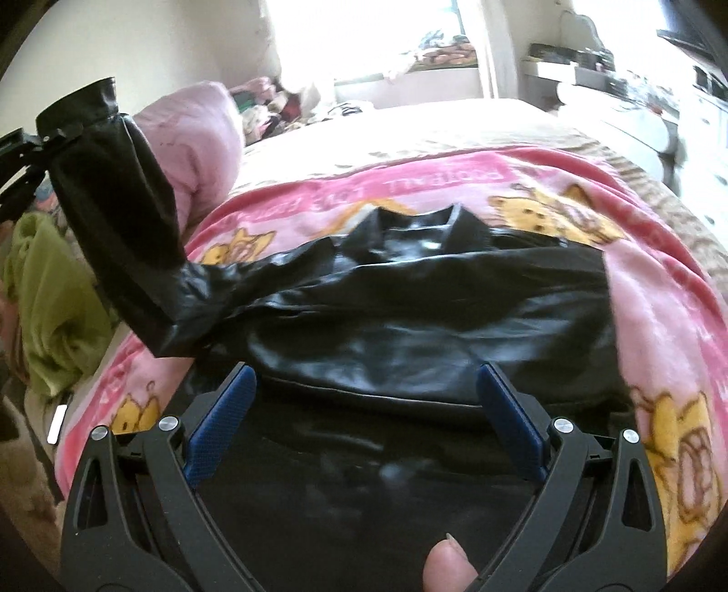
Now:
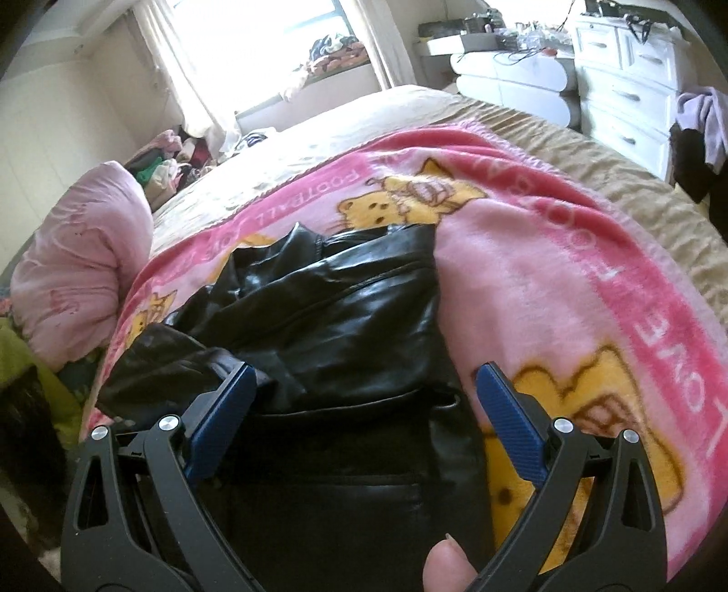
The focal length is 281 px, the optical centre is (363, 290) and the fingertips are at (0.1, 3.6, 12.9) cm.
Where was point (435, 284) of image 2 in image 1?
[609, 305]
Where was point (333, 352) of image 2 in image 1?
[532, 346]
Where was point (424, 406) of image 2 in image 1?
[606, 412]
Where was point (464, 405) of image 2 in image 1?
[634, 415]
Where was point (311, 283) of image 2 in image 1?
[503, 270]
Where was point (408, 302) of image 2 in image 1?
[599, 316]
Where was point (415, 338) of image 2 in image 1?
[603, 350]
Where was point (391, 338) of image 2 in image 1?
[585, 345]
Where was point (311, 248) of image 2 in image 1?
[479, 233]
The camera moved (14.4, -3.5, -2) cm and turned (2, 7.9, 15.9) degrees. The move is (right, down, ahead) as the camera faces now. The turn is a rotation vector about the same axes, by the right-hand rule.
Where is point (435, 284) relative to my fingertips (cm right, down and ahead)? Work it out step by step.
Match in image 1: (609, 305)
Lens distortion: too large to triangulate
Depth ≈ 24.2 cm
Right of the camera ≈ 6.4 cm
Down from the camera ≈ -0.6 cm
Offset = (right, down, depth) − fingertips = (6.4, -0.6, 24.2) − (0.1, 3.6, 12.9) = (6.3, -4.2, 11.3) cm
Between the fingers? no
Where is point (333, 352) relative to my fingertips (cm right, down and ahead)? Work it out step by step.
Match in image 1: (532, 346)
Lens distortion: too large to triangulate
Depth ≈ 23.3 cm
Right of the camera = (x − centre x) × depth / focal length = (333 − 363) × 23.3 / 281 = -2.5 cm
Down from the camera = (y − centre y) × depth / focal length = (352 − 290) × 23.3 / 281 = 5.1 cm
Offset = (right, down, depth) − fingertips = (-2.5, 5.1, 23.3) − (0.1, 3.6, 12.9) = (-2.6, 1.5, 10.4) cm
Between the fingers? no
